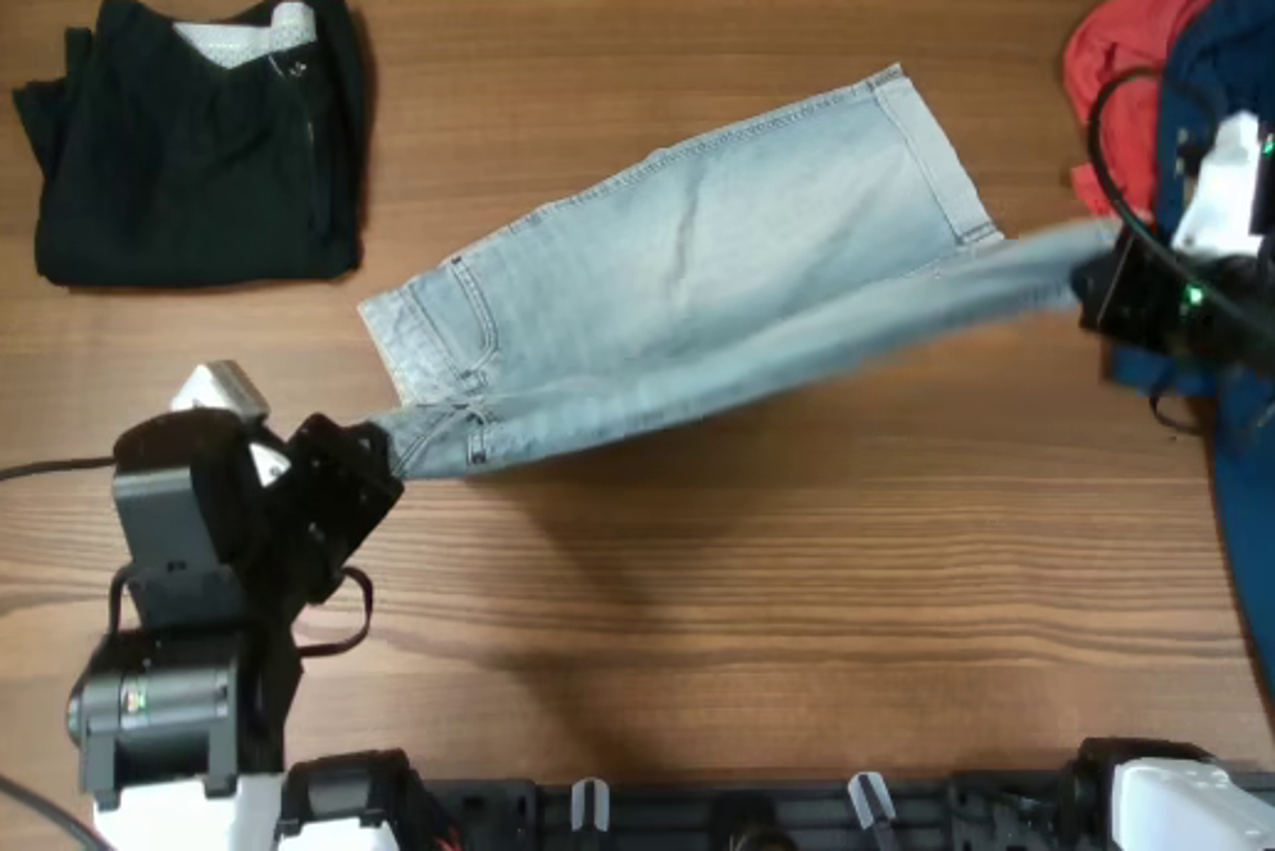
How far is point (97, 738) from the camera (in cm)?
47.0
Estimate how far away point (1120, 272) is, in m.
0.619
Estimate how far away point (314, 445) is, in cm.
61.9
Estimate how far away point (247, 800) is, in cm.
47.4
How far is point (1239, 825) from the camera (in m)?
0.552
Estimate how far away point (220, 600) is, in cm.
51.9
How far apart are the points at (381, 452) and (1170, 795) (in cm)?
50.4
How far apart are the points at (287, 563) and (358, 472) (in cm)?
7.0
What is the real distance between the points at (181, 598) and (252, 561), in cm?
4.6
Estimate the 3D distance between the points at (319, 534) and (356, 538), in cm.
4.4
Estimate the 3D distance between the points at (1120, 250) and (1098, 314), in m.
0.037
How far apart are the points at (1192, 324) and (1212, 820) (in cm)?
25.3
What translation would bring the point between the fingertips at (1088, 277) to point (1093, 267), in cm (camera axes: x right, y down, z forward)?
-0.1, -0.5, -1.3
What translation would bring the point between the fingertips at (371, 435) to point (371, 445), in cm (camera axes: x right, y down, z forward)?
0.5, 0.6, -1.6
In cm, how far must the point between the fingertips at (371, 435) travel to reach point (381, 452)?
2.4
